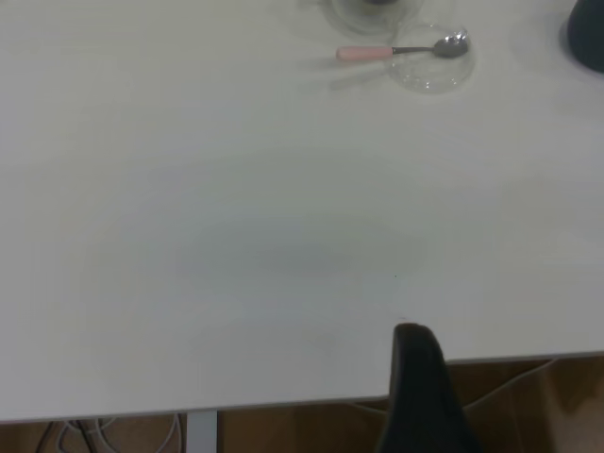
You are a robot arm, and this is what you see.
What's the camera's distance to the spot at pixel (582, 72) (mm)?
~571 millimetres.
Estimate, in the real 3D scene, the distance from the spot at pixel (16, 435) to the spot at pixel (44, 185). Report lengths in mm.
~890 millimetres.
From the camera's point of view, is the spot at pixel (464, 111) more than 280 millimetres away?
Yes.
